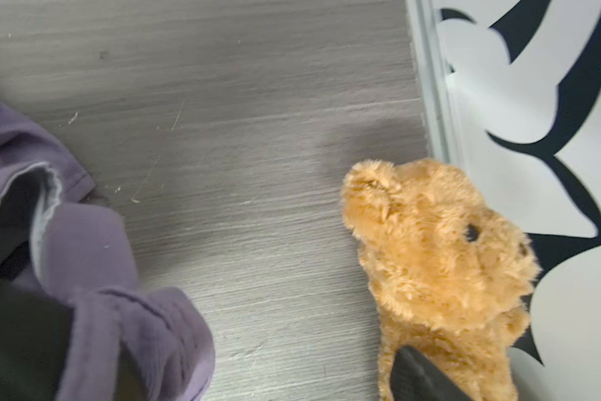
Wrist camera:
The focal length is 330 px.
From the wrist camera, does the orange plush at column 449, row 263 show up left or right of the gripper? Right
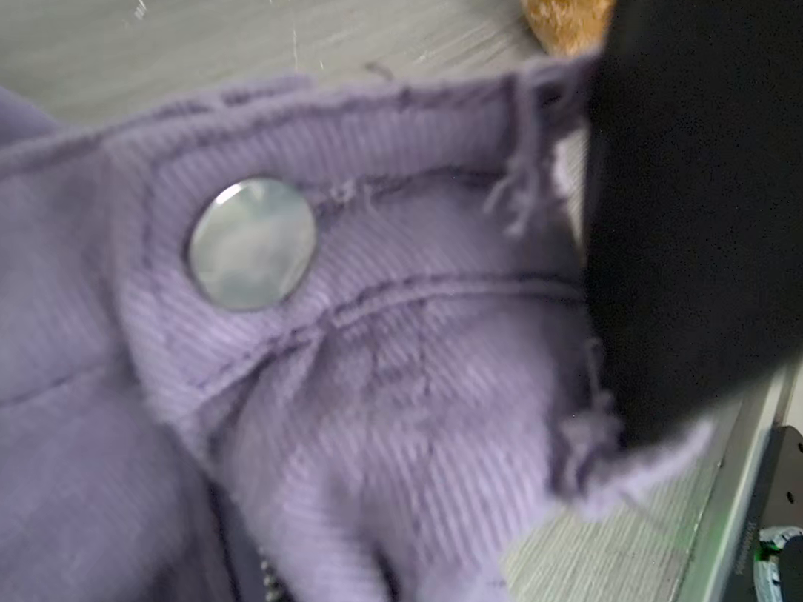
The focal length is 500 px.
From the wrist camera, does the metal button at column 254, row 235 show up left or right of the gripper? Left
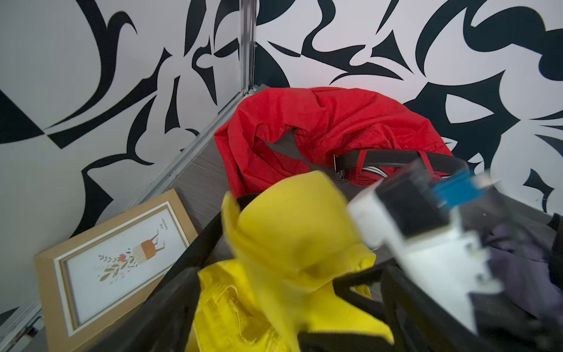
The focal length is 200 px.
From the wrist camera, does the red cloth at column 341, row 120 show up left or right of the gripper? Right
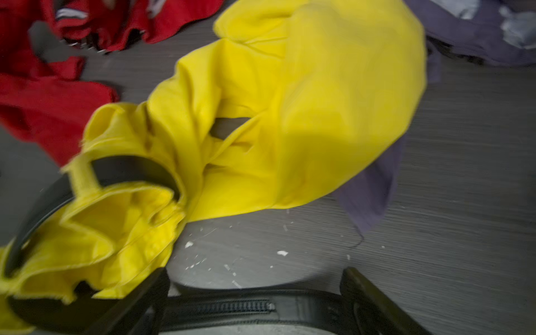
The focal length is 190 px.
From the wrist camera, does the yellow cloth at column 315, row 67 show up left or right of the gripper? Right
